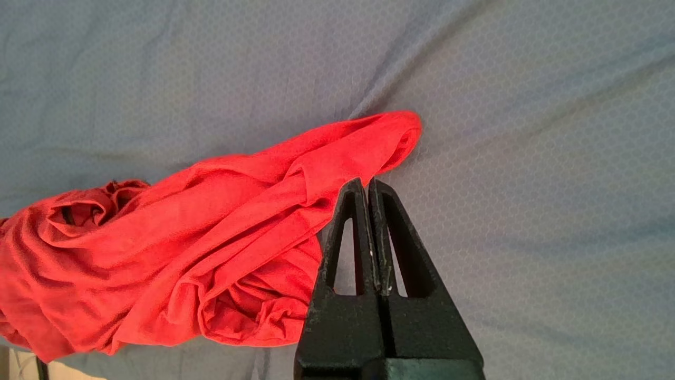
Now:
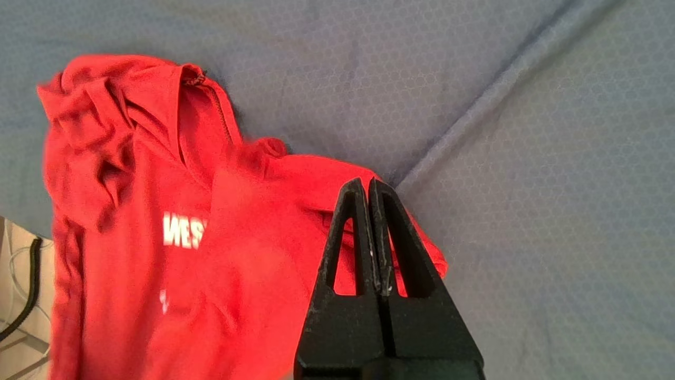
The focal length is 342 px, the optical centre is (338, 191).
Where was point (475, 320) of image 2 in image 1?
hidden
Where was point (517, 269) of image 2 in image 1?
hidden
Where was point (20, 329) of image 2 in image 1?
out of view
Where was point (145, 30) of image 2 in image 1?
[79, 176]
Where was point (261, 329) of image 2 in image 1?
out of view
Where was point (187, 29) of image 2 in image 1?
[110, 169]
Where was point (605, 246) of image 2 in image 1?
[440, 268]
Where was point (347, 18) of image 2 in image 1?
[219, 141]
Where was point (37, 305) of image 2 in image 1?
out of view
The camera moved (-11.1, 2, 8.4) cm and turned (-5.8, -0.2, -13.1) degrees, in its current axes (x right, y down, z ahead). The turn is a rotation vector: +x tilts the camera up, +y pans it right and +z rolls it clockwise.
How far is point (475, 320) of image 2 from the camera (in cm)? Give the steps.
Match in image 1: hidden, so can't triangulate
Depth by eye: about 27.3 cm
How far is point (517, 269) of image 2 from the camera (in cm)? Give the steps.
Match in image 1: hidden, so can't triangulate
Depth by eye: about 26.0 cm
